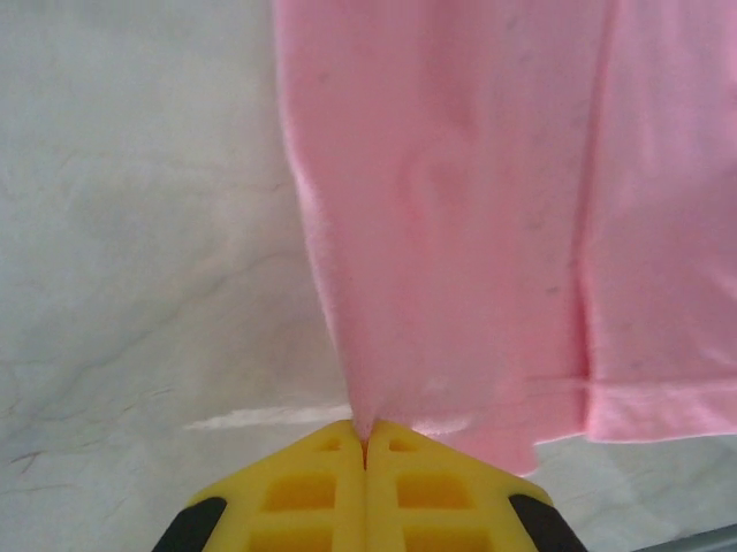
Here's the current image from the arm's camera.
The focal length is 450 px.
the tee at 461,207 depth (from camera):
6 inches
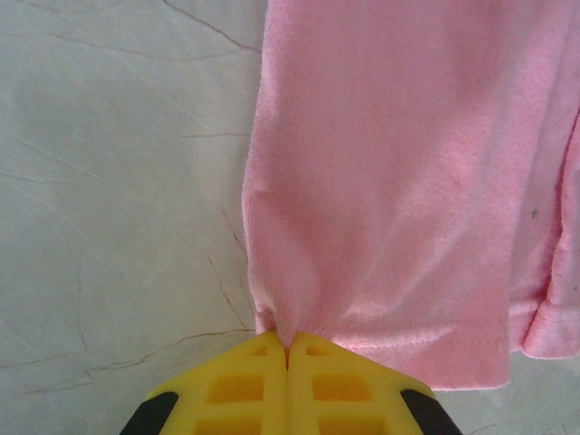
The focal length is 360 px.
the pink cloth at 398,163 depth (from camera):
4 inches
